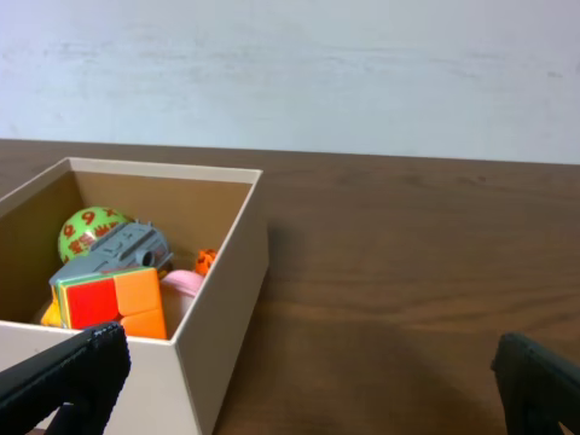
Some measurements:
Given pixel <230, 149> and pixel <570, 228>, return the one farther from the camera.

pixel <230, 149>

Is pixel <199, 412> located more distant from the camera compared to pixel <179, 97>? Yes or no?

no

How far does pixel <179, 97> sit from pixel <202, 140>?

73mm

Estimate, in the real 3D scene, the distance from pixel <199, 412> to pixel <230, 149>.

470mm

